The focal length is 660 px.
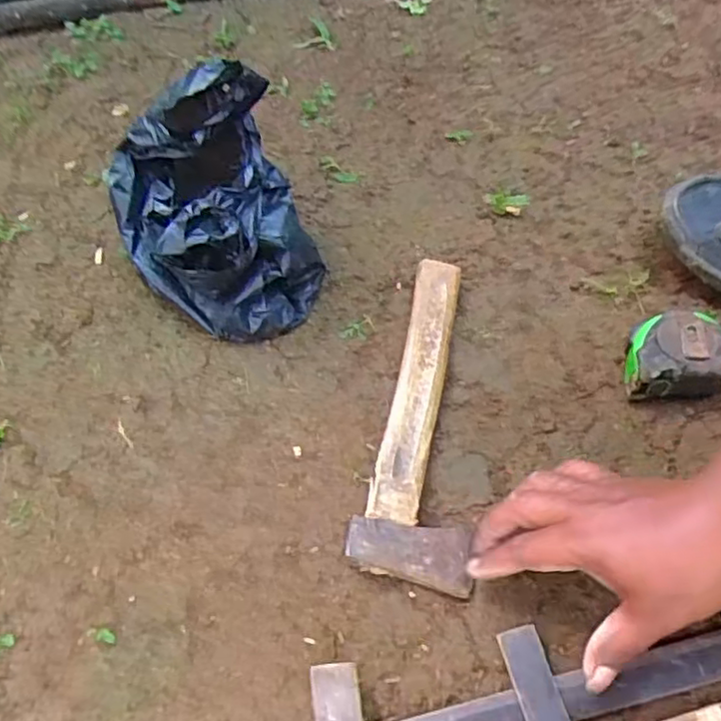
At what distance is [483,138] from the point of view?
70.0 cm

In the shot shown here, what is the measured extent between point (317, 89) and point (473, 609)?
0.60 m

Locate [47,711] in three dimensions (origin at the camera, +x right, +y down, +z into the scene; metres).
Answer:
(-0.199, 0.223, 0.416)

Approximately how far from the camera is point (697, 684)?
16.07 inches

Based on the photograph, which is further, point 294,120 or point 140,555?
point 294,120

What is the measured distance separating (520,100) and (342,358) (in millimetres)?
388

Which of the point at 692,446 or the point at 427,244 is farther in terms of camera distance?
the point at 427,244

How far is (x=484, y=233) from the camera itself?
2.041 ft

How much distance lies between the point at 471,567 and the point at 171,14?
81.0 centimetres

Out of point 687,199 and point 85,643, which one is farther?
point 687,199

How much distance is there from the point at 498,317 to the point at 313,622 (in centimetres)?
29.3

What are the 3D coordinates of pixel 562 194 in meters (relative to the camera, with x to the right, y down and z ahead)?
(0.199, -0.164, 0.645)

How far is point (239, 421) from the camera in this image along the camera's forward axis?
528mm

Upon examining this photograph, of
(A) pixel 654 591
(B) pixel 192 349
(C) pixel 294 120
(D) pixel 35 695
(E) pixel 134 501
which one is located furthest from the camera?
(C) pixel 294 120

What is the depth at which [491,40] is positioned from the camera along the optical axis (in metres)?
0.79

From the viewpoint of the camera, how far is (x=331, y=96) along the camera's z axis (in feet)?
2.49

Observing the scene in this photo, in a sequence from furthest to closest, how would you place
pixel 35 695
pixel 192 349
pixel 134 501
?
pixel 192 349
pixel 134 501
pixel 35 695

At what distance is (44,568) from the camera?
1.520 feet

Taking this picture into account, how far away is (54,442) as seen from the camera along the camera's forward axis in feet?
1.70

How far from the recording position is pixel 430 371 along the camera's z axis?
1.730ft

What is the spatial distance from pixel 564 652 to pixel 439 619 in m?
0.08

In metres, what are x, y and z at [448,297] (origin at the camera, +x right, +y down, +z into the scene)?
(0.075, -0.054, 0.559)

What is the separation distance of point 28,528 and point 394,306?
0.34 meters
